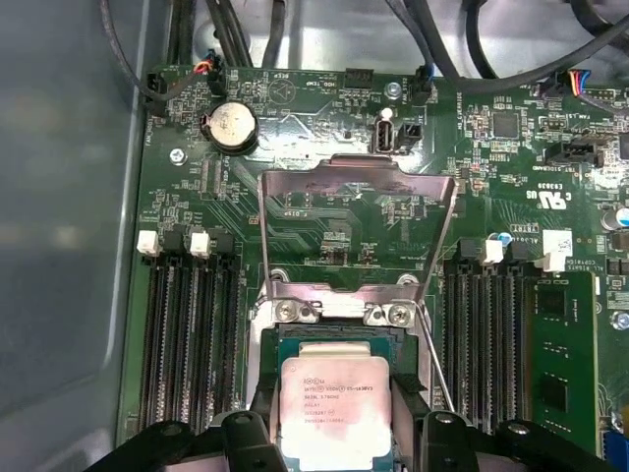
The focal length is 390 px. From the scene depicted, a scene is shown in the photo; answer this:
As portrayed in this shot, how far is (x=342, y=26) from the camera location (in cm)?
19.6

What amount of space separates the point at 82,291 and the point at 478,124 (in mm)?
176

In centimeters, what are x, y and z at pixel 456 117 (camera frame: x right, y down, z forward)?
(6.6, -5.6, 17.7)

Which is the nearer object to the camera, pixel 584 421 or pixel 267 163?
pixel 584 421

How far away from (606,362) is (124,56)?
24.0 cm

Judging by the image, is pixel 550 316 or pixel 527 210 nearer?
pixel 550 316

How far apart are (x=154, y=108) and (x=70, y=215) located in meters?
0.066

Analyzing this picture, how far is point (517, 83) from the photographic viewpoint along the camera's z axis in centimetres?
17.0

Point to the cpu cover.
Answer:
(358, 182)

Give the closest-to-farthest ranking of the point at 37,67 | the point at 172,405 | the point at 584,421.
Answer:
the point at 37,67
the point at 584,421
the point at 172,405

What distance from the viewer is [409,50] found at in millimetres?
194

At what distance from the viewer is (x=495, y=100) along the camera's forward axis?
0.178m

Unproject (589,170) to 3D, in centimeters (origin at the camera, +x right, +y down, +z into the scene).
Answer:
(12.5, -3.2, 17.4)

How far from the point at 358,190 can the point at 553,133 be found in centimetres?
9.4

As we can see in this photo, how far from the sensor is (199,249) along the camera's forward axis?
150mm

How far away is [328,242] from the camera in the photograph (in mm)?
169

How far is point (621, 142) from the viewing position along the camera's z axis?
17.6cm

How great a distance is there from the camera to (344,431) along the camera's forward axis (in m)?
0.151
